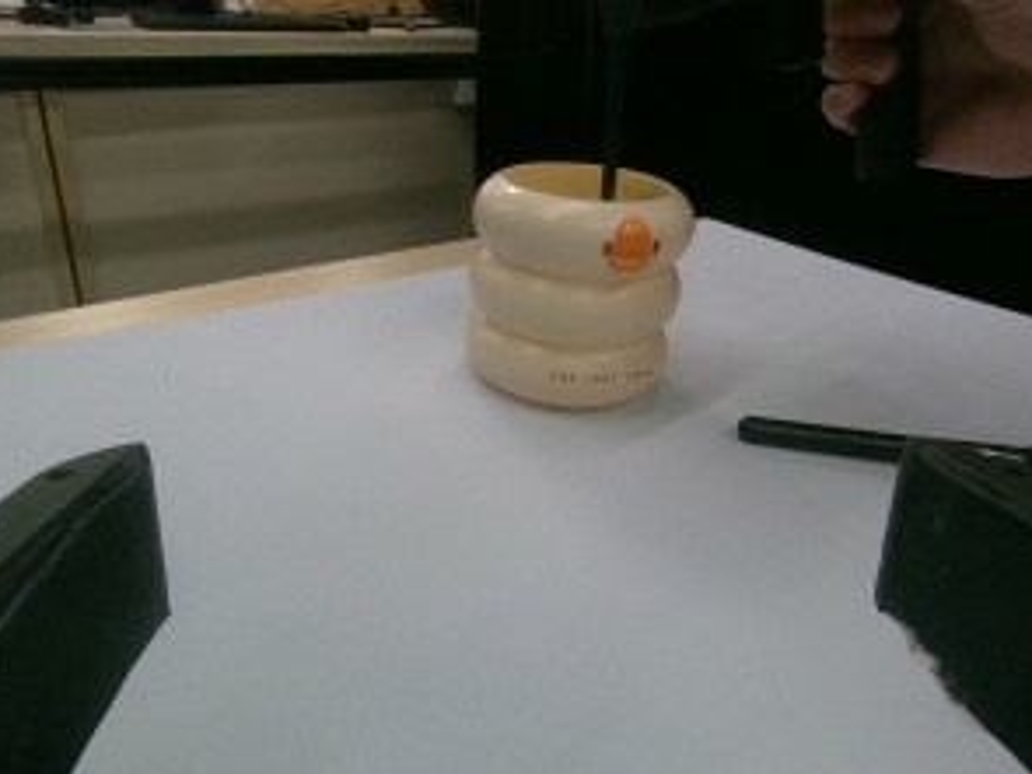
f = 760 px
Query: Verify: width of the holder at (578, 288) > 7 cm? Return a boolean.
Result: True
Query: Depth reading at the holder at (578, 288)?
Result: 33.5 cm
